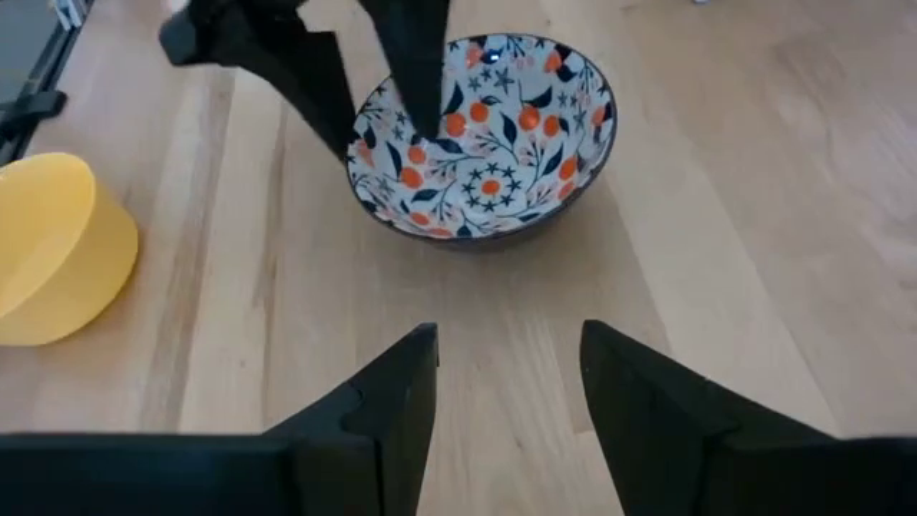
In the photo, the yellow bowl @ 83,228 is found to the left of the gripper.
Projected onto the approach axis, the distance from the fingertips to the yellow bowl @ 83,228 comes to 13.7 cm.
